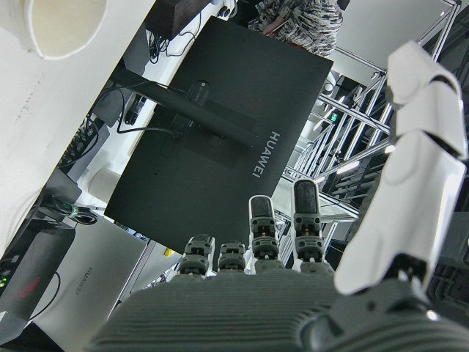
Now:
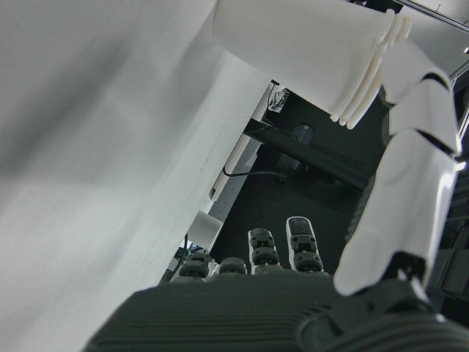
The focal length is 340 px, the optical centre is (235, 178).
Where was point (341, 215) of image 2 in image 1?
[231, 172]
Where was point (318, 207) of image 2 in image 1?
[209, 163]
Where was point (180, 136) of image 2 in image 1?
out of view
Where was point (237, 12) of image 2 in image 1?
out of view
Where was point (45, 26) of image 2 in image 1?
out of view
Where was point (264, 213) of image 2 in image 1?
[158, 170]
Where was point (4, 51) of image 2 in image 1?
out of view
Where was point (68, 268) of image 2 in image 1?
out of view
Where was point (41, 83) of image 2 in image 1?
out of view
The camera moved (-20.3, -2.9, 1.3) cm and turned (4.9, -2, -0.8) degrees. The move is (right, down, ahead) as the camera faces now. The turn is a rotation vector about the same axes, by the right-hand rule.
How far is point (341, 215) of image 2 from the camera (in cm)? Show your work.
Match in image 1: (231, 172)
Lens distortion: small
With the camera's turn undone = (231, 172) rotated by (-4.9, 2, 0.8) degrees = (243, 201)
Disparity in x = 243 - 341 = -98 px
Pixels from centre = 243 - 235 = 8 px
Depth = (focal length × move right - pixels from centre × move ahead) / disparity = (340 × (-20.3) - 8 × 1.3) / (-98) = (-6902 - 10.4) / (-98) = -6912.4 / (-98) = 70.5 cm
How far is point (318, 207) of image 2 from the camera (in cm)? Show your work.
Match in image 1: (209, 163)
Lens distortion: small
With the camera's turn undone = (209, 163) rotated by (-4.9, 2, 0.8) degrees = (221, 192)
Disparity in x = 221 - 318 = -97 px
Pixels from centre = 221 - 235 = -14 px
Depth = (focal length × move right - pixels from centre × move ahead) / disparity = (340 × (-20.3) - (-14) × 1.3) / (-97) = (-6902 - (-18.2)) / (-97) = -6883.8 / (-97) = 71.0 cm
